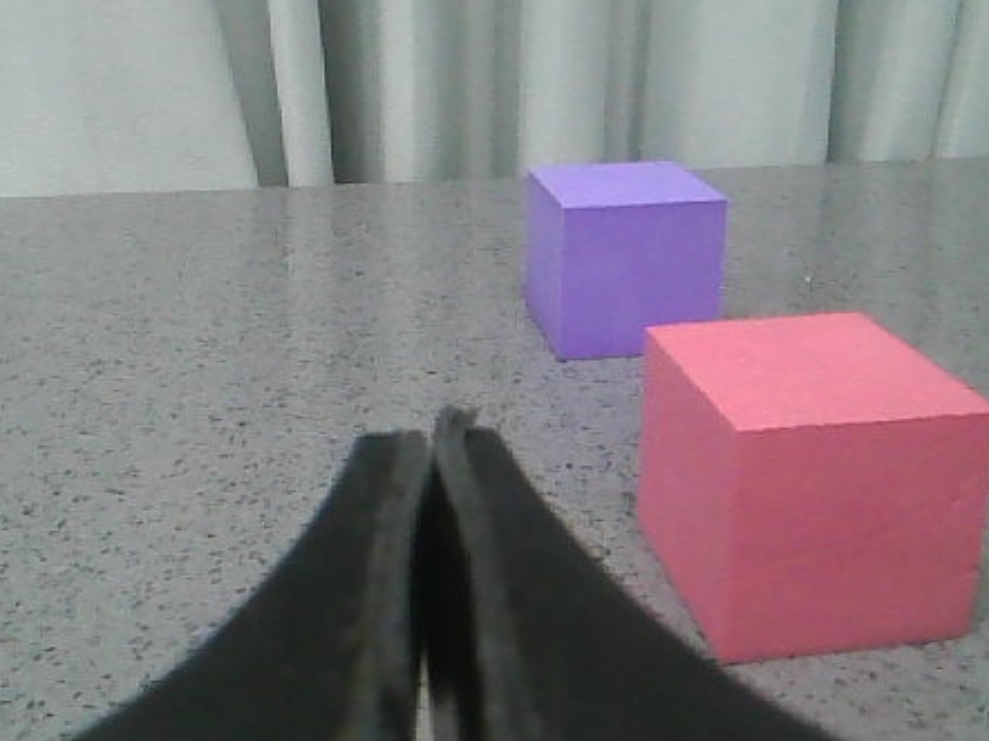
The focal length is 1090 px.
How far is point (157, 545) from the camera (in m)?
0.297
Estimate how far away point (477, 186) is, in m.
0.648
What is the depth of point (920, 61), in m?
0.677
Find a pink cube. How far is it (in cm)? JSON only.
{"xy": [813, 498], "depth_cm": 23.8}
